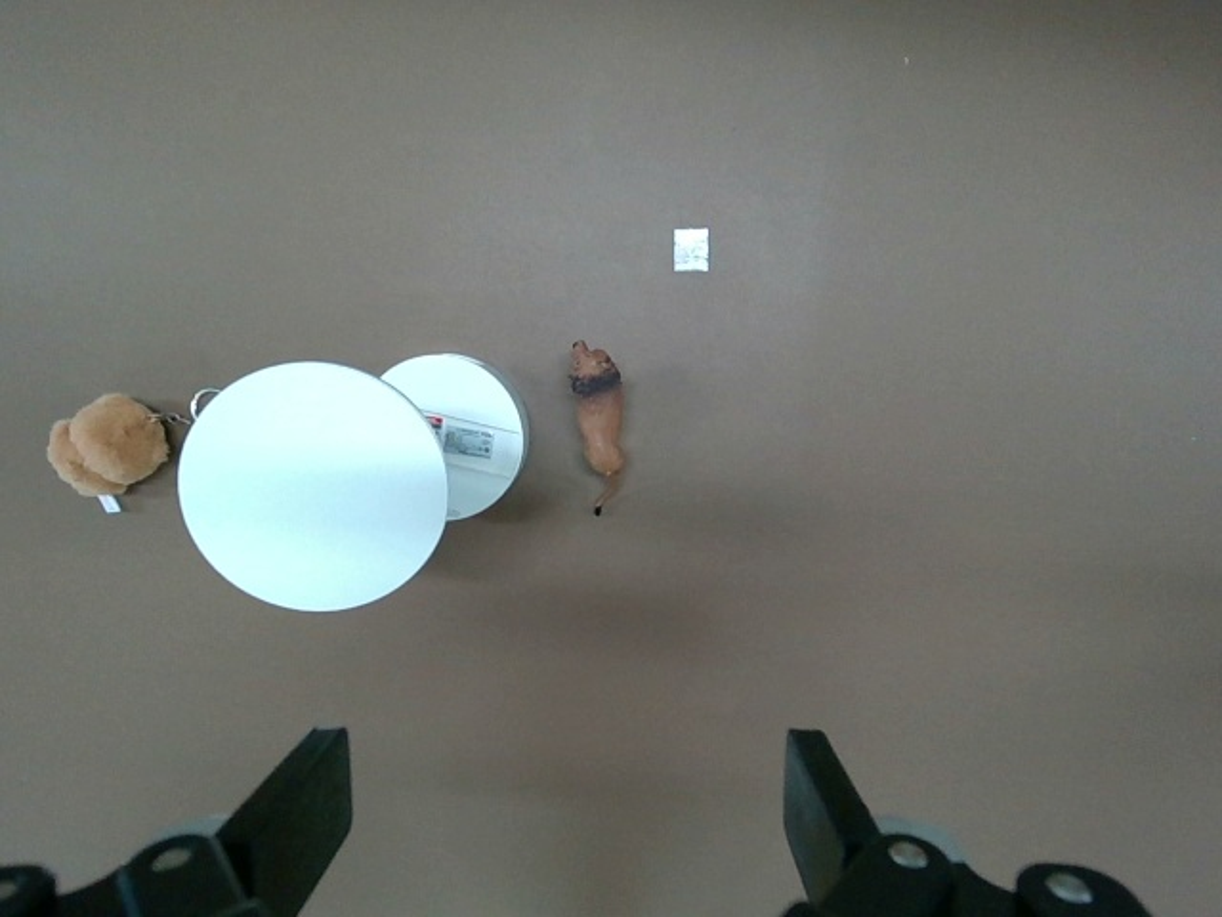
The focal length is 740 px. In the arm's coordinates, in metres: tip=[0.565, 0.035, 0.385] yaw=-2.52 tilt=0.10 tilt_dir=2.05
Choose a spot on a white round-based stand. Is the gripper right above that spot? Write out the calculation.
White round-based stand: at (468, 402)
Where the gripper would land: (609, 459)
Error right in the picture ≈ -0.097 m
Error up in the picture ≈ 0.043 m
Picture right, in the arm's axes = (cos(yaw), sin(yaw)) = (cos(-2.52), sin(-2.52)) = (-0.813, -0.582)
Picture up, in the arm's axes = (-sin(yaw), cos(yaw)) = (0.582, -0.813)
Move = error right · picture right + error up · picture up = -0.097 · (-0.813, -0.582) + 0.043 · (0.582, -0.813) = (0.104, 0.021) m
New position = tip + move = (0.565, 0.035) + (0.104, 0.021) = (0.669, 0.056) m
Length of the move = √(0.104² + 0.021²) = 0.106 m
Lined up (within 0.02 m)? 0.106 ≥ 0.02, so no
